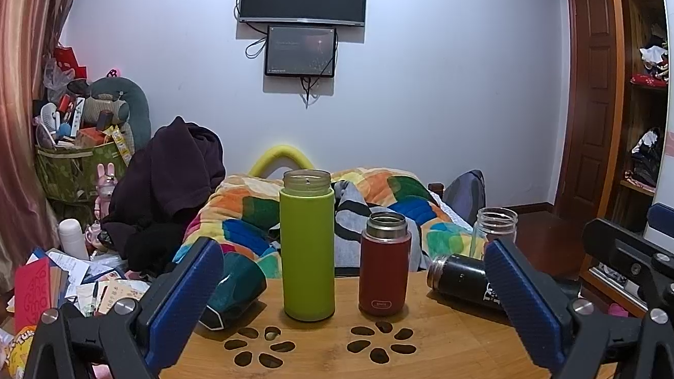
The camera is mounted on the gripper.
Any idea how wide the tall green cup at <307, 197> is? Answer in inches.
About 2.4 inches.
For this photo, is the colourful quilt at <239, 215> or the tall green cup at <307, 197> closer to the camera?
The tall green cup is closest.
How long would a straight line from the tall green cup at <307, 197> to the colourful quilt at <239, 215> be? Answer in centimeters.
Around 60.4 centimeters.
